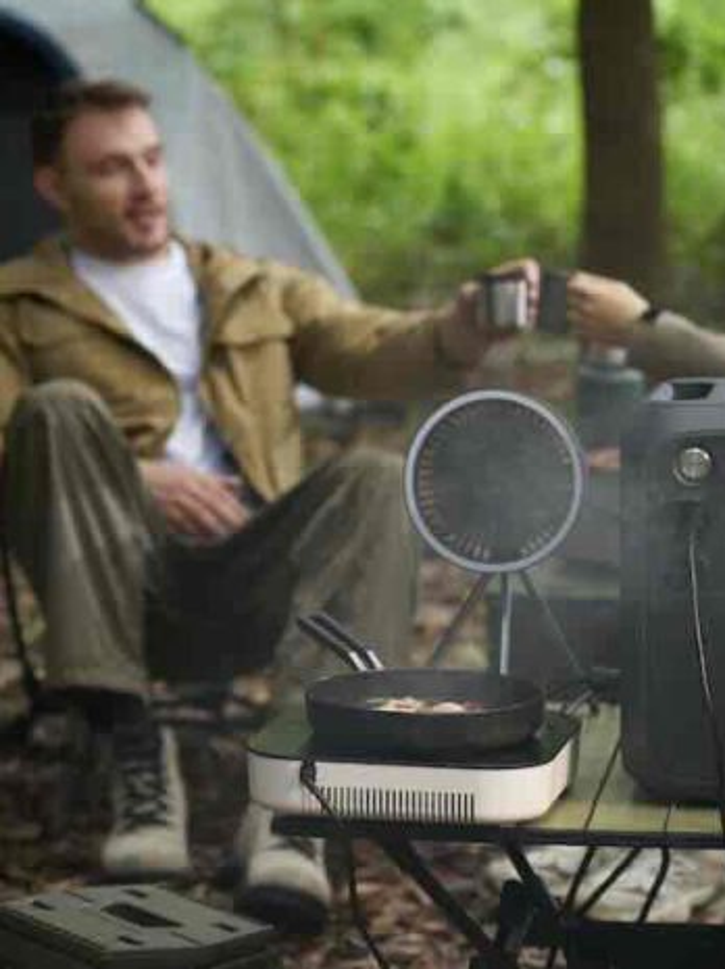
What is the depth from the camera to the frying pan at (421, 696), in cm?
453.7
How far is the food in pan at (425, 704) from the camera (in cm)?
474.4
